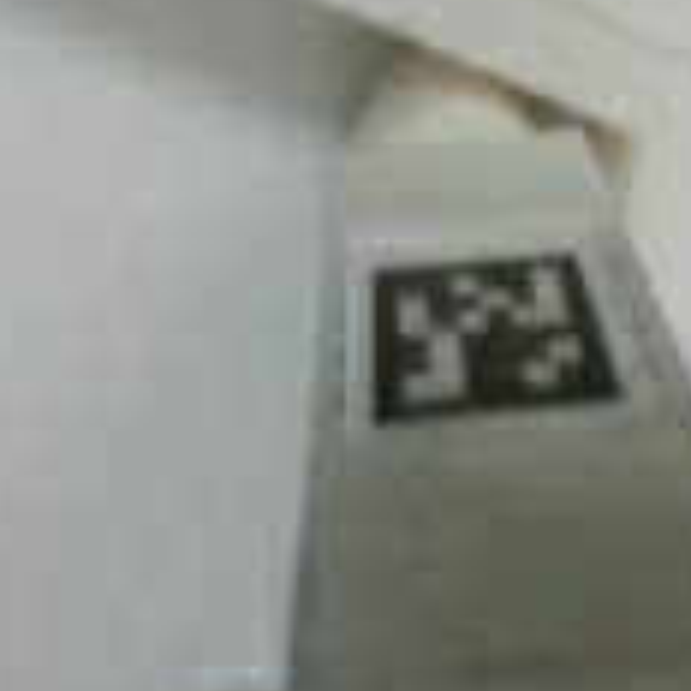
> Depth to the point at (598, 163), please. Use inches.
5 in
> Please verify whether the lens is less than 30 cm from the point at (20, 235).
yes
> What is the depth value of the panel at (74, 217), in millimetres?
149 mm
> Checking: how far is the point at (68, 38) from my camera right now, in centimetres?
14 cm
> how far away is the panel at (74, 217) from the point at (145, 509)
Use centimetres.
3 cm
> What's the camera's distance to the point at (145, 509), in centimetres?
16 cm
